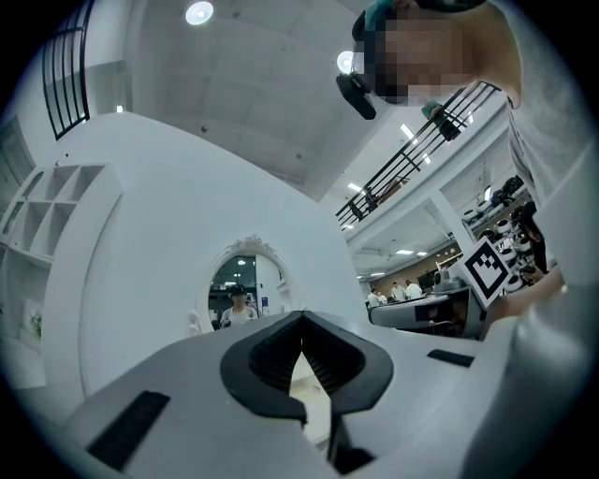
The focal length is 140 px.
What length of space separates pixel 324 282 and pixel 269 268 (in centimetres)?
40.1

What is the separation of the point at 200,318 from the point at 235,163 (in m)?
1.302

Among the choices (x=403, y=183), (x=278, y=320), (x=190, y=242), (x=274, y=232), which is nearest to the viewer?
(x=278, y=320)

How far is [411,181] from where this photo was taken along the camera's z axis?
2.123 m

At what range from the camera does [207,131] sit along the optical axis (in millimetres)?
3084

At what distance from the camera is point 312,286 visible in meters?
0.896

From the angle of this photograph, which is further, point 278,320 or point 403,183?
point 403,183

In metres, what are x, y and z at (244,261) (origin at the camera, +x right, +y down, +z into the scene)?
(-0.314, 0.123, 0.798)

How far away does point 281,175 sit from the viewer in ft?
15.676

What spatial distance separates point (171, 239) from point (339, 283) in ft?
3.754

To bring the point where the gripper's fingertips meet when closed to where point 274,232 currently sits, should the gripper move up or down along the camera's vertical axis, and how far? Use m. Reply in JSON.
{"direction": "up", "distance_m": 0.111}

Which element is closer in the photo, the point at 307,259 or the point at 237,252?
the point at 237,252

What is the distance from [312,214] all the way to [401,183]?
9.088 ft

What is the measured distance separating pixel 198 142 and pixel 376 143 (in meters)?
4.528

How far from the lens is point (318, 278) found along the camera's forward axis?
960 millimetres

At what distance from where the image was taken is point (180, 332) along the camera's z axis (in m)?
0.455

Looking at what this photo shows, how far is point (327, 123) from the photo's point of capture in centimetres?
327.6

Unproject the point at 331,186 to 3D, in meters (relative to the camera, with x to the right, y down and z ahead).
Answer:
(1.206, -1.932, 4.767)

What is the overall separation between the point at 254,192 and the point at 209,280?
769 mm

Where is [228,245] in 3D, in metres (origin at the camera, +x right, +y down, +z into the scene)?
(-0.397, 0.028, 0.763)

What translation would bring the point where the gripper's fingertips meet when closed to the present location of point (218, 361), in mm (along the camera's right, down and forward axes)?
(-41, -2, -66)

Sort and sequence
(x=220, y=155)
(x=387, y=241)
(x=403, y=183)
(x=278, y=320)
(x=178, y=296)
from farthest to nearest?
1. (x=387, y=241)
2. (x=403, y=183)
3. (x=220, y=155)
4. (x=178, y=296)
5. (x=278, y=320)

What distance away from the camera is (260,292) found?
2.524 ft

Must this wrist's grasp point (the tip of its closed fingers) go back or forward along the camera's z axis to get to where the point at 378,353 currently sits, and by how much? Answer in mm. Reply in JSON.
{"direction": "back", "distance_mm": 63}

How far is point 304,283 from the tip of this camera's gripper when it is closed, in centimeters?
80.4

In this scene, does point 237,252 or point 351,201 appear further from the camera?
point 351,201

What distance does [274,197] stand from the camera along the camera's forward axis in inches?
46.59
